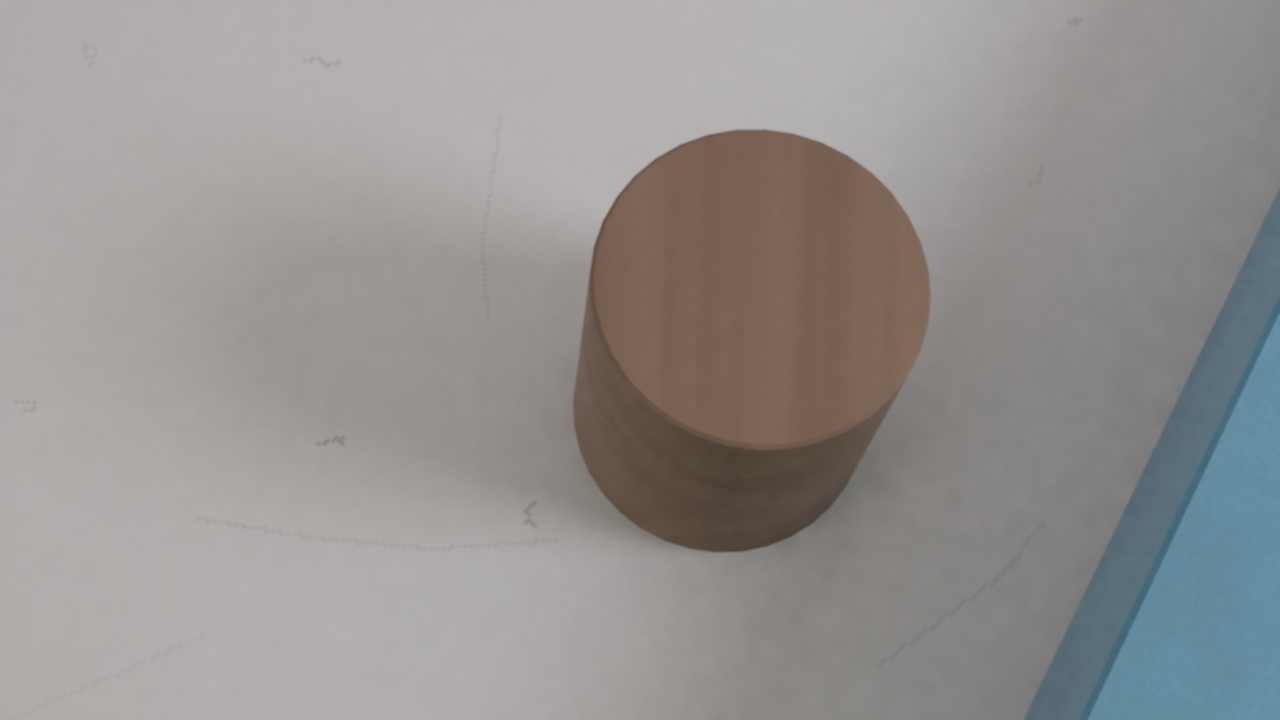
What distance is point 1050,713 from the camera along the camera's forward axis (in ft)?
0.977

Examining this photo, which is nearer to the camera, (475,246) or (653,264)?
(653,264)

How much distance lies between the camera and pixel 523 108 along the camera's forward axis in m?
0.346

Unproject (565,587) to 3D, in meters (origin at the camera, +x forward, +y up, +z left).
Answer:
(0.322, -0.032, 0.010)

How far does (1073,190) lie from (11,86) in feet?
0.523

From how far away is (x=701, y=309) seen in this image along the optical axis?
11.11 inches

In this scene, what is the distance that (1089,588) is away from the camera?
324 mm

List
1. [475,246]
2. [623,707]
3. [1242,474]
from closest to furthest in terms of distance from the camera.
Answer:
[1242,474] → [623,707] → [475,246]

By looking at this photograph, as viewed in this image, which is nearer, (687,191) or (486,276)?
(687,191)

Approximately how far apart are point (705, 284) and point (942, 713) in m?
0.077

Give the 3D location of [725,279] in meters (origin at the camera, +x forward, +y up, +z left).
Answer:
(0.284, 0.010, -0.011)

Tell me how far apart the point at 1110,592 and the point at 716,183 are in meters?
0.075

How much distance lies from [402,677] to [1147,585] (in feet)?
0.338

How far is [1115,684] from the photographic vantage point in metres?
0.273

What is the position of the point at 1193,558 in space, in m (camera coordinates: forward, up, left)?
(0.279, -0.024, -0.067)

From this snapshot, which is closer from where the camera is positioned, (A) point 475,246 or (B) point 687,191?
(B) point 687,191

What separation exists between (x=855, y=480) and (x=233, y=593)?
0.293ft

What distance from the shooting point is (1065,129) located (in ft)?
1.151

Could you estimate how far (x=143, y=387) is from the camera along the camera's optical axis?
1.075 feet

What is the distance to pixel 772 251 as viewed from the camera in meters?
0.285

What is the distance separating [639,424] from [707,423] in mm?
12

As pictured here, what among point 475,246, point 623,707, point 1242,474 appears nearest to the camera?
point 1242,474

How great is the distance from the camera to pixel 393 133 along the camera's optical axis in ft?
1.125
